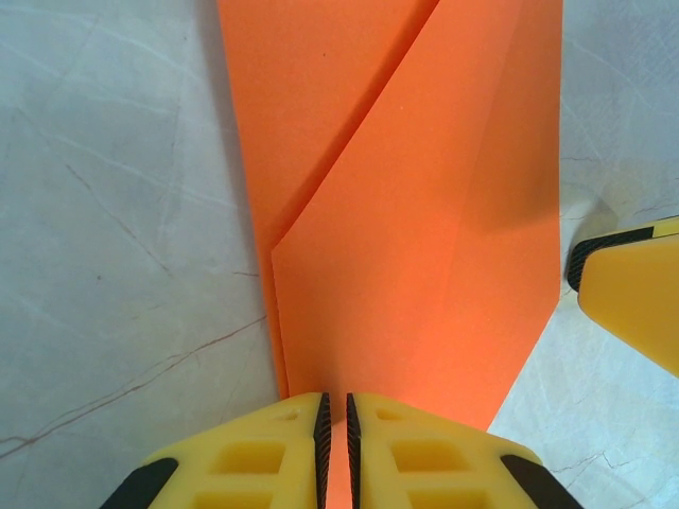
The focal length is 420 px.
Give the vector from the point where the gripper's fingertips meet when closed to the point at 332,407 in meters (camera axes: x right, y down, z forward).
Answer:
(-0.001, 0.000, 0.003)

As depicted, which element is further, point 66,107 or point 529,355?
point 529,355

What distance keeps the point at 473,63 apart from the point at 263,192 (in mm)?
59

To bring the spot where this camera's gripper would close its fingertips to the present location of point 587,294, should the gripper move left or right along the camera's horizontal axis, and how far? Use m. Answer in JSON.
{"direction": "right", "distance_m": 0.058}

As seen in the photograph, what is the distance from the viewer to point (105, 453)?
0.240ft

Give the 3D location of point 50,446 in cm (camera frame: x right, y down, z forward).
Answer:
(-4.7, 3.2, 6.9)

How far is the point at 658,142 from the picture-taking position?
0.473 feet

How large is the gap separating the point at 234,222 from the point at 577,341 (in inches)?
5.03

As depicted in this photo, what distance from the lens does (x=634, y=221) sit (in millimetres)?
147

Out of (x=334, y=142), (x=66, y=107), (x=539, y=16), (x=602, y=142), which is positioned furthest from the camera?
(x=602, y=142)

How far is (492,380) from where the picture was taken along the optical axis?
0.124 m

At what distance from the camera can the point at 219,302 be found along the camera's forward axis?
78 mm

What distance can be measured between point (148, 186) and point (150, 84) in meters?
0.016

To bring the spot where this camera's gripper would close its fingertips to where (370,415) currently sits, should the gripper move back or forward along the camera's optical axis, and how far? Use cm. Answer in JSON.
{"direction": "back", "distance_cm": 1.7}

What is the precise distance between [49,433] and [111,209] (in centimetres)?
3.9

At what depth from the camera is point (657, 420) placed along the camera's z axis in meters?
0.191

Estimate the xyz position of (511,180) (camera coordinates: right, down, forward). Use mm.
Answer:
(47, -20, 110)

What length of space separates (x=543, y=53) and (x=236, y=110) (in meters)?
0.084

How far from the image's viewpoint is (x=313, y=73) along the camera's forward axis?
7.8 cm

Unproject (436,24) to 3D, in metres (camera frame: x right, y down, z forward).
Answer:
(0.022, -0.050, 0.089)

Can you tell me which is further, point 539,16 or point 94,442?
point 539,16

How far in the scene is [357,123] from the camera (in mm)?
84

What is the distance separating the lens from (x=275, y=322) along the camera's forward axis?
0.085 meters

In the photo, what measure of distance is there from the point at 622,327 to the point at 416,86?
67mm

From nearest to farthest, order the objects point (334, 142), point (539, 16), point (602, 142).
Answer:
point (334, 142) < point (539, 16) < point (602, 142)

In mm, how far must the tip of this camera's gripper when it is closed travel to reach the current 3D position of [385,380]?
16
